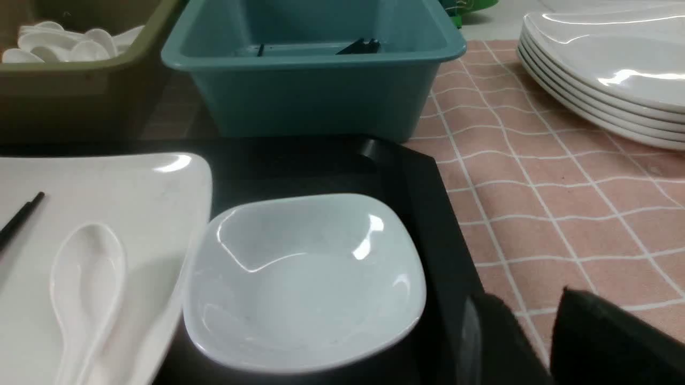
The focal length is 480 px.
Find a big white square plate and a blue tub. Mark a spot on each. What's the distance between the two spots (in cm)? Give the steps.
Big white square plate: pixel (123, 181), depth ≈ 36.1 cm
Blue tub: pixel (310, 101), depth ≈ 38.4 cm
Offset across the image ≈ 15.1 cm
Depth offset = 38.4 − 36.1 = 2.3 cm
Total distance = √(offset across the image² + depth offset²) = √(15.1² + 2.3²) = 15.3 cm
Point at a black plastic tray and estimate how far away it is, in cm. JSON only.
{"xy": [428, 214], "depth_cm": 31.9}
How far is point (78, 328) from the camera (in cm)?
27.3
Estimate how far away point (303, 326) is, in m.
0.276
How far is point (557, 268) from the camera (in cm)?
31.9
